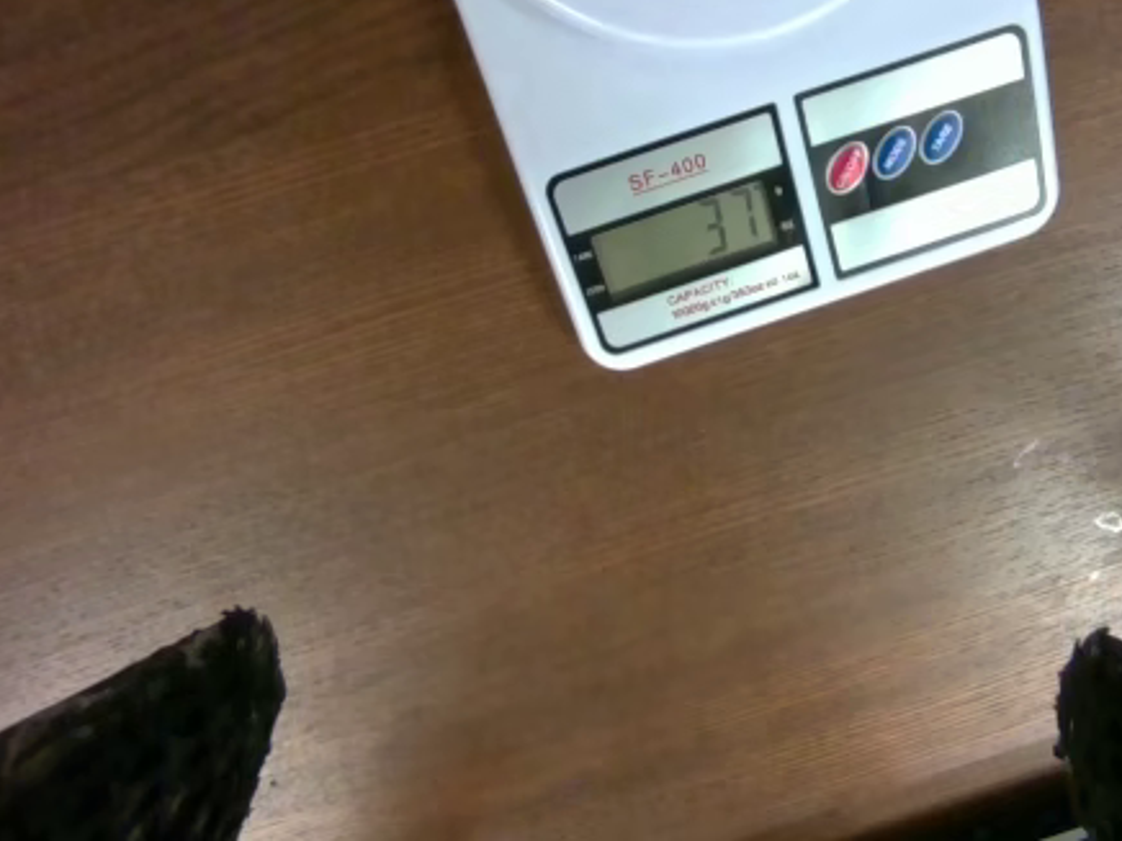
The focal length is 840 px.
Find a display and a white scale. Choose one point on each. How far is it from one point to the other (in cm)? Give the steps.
Display: pixel (703, 232), depth ~ 24.4 cm
White scale: pixel (773, 111), depth ~ 23.3 cm
Offset in the image plane ~ 3.7 cm
Depth offset = 24.4 - 23.3 = 1.1 cm
Distance = sqrt(offset in the image plane**2 + depth offset**2) = sqrt(3.7**2 + 1.1**2) = 3.9 cm
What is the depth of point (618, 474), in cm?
28.1
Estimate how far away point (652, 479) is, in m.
0.282
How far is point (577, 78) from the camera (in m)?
0.223
